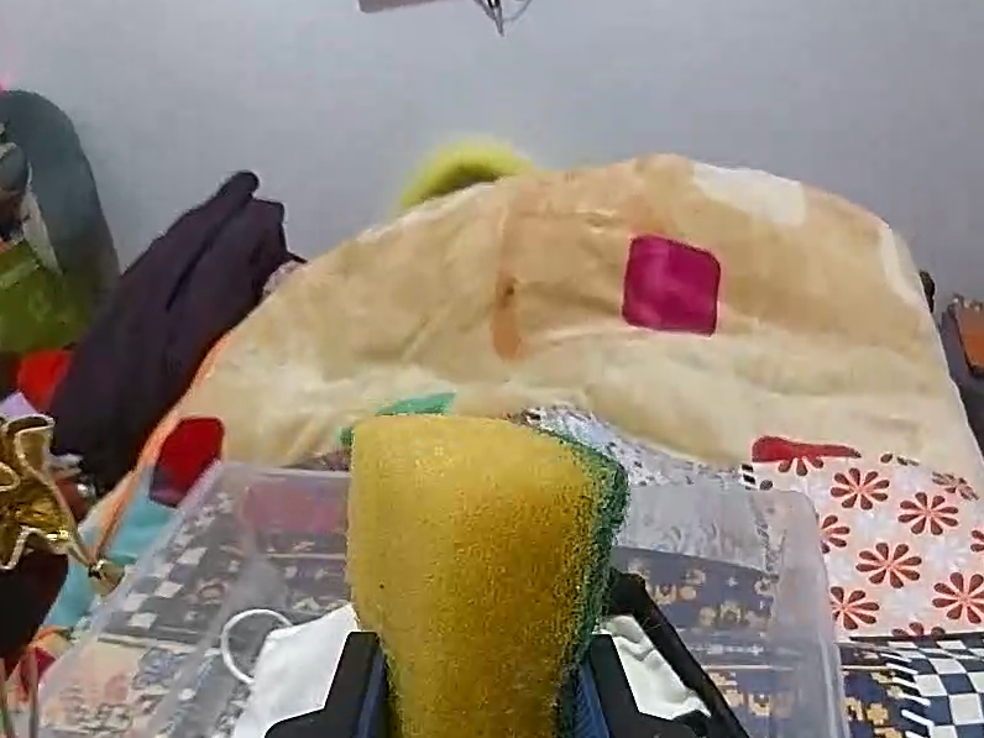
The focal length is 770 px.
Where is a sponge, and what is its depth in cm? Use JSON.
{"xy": [469, 618], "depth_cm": 10.4}
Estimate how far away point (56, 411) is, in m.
0.822
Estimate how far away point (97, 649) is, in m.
0.249
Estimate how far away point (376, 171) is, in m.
1.470
